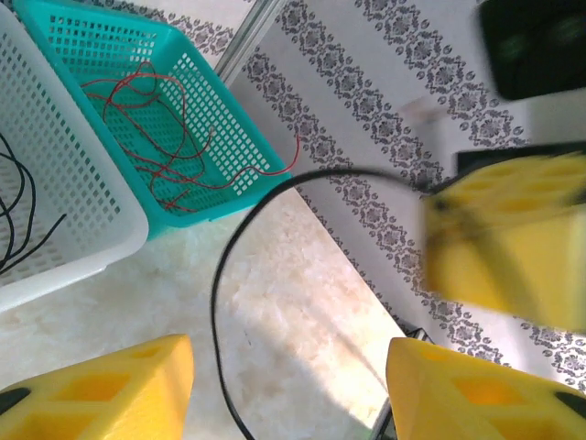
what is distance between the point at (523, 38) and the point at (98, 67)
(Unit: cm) 59.4 centimetres
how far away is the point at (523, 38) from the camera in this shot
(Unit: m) 0.132 metres
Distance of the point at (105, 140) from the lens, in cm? 38.0 centimetres
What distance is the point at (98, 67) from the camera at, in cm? 55.4 centimetres
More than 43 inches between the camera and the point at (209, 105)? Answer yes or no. no
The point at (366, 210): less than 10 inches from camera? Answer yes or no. no
